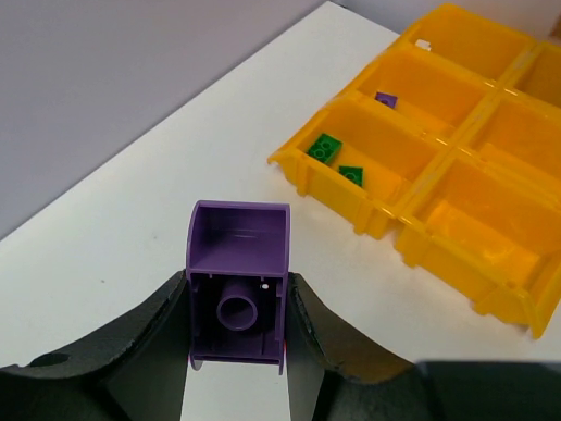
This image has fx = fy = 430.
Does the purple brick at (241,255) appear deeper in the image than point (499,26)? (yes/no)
No
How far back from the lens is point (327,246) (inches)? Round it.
20 inches
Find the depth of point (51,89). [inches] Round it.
18 inches
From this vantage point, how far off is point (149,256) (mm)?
510 millimeters
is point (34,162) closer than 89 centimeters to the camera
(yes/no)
Yes
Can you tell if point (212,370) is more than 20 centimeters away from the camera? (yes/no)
Yes
